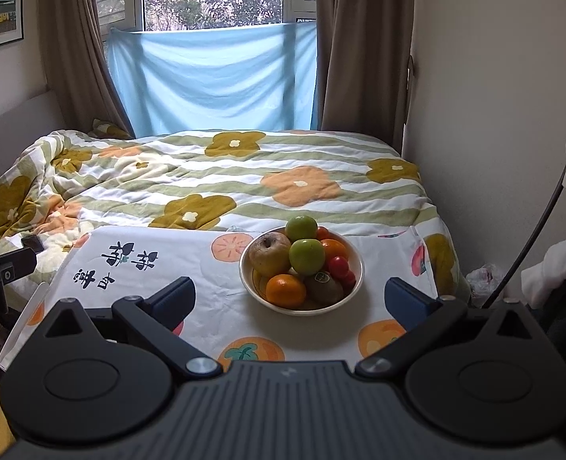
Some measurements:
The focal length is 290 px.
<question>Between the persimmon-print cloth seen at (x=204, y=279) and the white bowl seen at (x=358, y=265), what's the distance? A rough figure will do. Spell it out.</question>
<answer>twenty-six centimetres</answer>
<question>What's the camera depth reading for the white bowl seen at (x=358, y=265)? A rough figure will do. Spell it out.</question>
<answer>forty-eight centimetres</answer>
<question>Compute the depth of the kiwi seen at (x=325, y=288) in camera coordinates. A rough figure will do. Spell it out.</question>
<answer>forty-three centimetres</answer>
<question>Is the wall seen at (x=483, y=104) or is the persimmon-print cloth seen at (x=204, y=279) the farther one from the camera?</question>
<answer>the wall</answer>
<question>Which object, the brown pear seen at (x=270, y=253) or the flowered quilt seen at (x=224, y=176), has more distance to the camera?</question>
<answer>the flowered quilt</answer>
